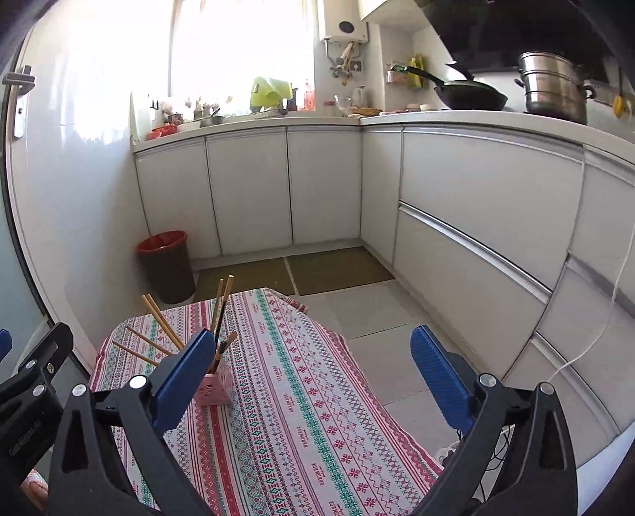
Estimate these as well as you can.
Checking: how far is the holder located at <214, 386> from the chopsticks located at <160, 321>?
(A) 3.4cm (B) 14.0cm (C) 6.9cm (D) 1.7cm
(B)
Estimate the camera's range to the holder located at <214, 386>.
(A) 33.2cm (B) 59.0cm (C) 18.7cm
(A)
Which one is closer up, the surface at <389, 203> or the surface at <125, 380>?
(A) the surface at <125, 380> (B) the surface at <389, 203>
(A)
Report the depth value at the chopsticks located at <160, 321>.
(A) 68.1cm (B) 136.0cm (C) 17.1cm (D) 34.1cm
(D)
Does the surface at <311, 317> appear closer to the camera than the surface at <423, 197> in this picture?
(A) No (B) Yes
(A)
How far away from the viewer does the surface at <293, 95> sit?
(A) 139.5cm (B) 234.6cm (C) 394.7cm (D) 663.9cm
(A)
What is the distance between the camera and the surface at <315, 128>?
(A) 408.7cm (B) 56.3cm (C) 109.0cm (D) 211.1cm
(C)
